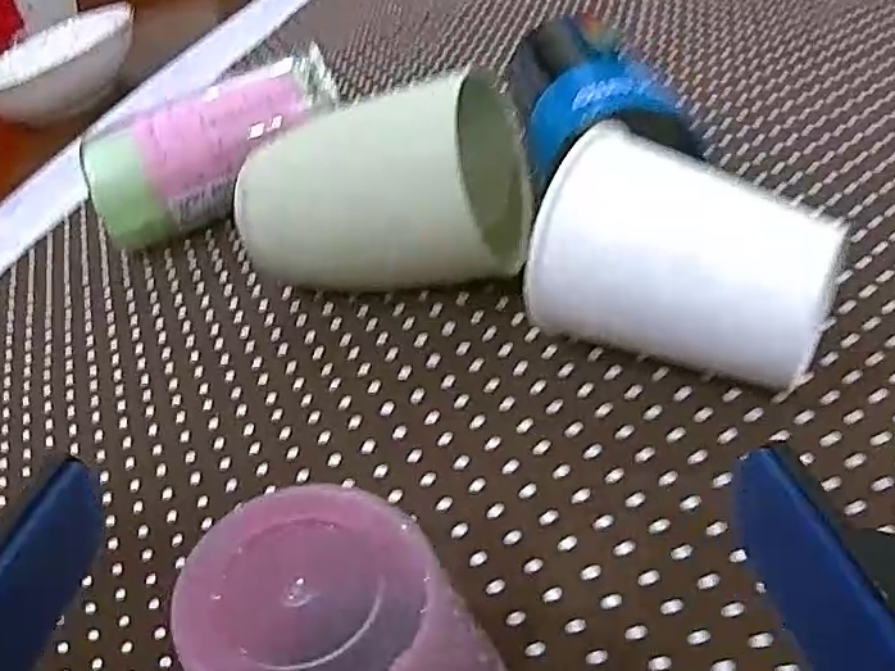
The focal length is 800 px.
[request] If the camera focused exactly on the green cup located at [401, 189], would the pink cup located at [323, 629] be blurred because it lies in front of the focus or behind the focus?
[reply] in front of the focus
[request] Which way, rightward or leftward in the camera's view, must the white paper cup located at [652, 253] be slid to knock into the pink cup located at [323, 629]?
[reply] leftward
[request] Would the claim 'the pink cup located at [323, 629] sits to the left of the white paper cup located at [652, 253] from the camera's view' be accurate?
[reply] yes
